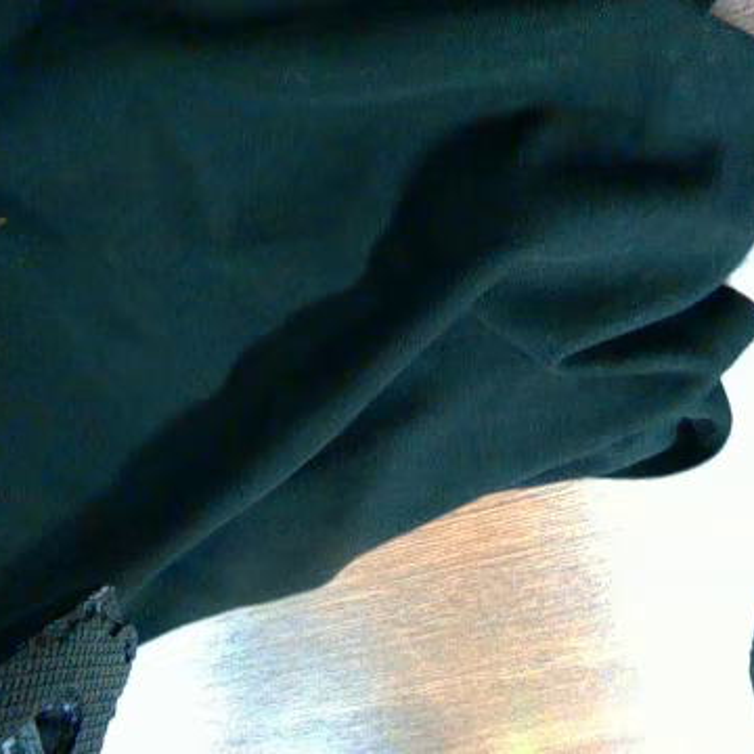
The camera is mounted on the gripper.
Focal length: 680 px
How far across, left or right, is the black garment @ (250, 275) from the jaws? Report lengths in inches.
Close to 2.8 in to the left.
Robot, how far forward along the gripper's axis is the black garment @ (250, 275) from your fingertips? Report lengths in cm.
About 17.0 cm.
